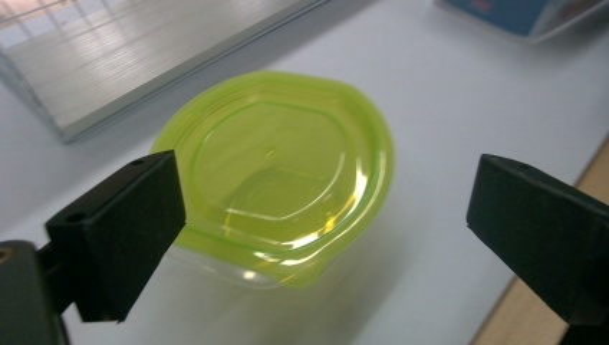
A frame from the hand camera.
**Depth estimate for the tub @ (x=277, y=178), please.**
7.2 inches

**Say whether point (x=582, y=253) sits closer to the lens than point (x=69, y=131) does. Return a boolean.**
true

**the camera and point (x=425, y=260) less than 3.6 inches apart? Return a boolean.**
false

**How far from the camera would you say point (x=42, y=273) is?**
2.2 inches

